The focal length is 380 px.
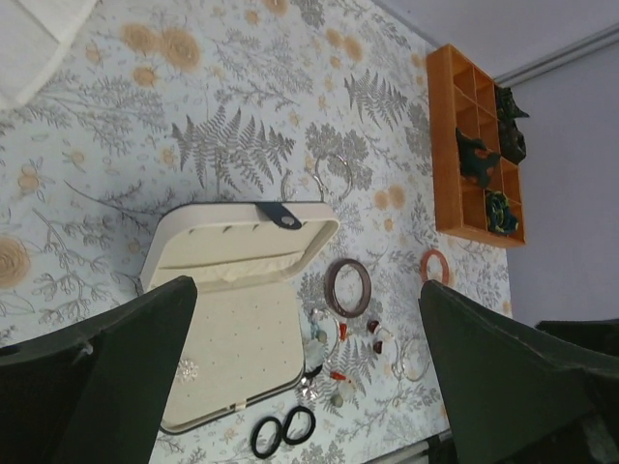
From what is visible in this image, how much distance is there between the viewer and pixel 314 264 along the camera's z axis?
0.470 meters

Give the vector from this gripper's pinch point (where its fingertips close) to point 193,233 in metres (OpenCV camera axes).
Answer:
(-0.081, -0.021, 0.121)

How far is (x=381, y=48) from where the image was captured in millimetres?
628

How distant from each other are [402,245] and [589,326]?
25.8 cm

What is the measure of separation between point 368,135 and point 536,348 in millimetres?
525

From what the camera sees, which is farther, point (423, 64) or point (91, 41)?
point (423, 64)

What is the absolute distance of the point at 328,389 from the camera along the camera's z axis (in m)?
0.457

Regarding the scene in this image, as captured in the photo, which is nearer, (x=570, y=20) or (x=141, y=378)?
(x=141, y=378)

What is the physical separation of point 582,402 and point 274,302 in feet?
1.101

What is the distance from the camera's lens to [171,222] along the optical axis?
25.1 centimetres

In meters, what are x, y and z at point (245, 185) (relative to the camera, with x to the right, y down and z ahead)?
(-0.075, -0.058, 0.422)

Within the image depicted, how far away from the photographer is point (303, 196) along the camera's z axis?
473 mm

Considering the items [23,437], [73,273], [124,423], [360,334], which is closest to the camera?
[23,437]

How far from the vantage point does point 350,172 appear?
1.756 ft

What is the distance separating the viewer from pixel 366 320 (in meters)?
0.514

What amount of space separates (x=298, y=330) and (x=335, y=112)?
309 mm

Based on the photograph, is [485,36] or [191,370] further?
[485,36]

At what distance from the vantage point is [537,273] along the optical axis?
83.4 centimetres

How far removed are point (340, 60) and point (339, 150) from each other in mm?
144

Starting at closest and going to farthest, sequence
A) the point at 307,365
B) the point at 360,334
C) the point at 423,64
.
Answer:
the point at 307,365 → the point at 360,334 → the point at 423,64

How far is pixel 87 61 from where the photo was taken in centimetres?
33.4

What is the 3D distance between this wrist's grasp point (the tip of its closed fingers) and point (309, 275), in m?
0.315

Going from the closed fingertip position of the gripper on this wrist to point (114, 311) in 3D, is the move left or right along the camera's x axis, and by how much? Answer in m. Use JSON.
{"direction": "left", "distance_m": 0.051}

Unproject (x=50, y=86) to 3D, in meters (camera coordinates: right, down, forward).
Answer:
(-0.220, -0.127, 0.313)

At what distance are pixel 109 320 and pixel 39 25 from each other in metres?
0.337

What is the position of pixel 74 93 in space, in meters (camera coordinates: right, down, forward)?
(-0.206, -0.126, 0.324)

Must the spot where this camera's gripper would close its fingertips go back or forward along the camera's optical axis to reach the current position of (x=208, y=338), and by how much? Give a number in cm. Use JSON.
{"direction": "forward", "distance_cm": 18.6}
